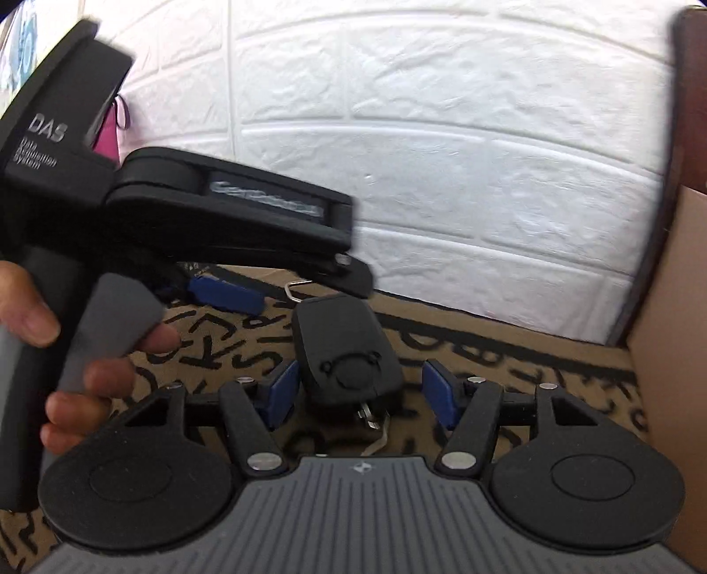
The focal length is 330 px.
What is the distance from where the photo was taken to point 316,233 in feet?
0.347

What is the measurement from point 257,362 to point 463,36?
0.237 meters

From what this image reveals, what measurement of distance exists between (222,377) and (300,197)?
0.123m

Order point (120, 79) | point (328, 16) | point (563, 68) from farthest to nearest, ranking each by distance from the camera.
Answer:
point (328, 16), point (563, 68), point (120, 79)

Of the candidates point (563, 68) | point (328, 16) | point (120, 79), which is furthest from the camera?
point (328, 16)

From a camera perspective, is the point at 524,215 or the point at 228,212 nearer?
the point at 228,212

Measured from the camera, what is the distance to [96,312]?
3.59 inches

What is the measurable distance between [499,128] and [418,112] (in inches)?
2.12

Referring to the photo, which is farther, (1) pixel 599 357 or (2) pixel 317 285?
(2) pixel 317 285

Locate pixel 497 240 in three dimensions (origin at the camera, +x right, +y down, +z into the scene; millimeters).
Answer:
(94, -33, 217)

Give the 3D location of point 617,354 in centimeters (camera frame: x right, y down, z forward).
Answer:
(17.6, 4.6, 17.6)

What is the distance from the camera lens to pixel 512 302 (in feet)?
0.771

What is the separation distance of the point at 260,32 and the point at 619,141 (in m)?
0.269

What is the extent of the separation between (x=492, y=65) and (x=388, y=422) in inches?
8.36

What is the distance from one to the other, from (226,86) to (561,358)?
1.082 ft

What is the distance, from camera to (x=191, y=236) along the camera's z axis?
10.0cm

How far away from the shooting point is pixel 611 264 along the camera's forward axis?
187 millimetres

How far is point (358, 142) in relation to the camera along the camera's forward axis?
0.218 metres

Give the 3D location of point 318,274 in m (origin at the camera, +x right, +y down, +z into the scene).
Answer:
(-0.020, -0.006, 0.148)

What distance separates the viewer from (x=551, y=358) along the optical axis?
0.590ft

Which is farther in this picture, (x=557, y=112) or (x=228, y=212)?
(x=557, y=112)

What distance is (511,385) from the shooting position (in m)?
0.164

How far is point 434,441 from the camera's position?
5.46 inches
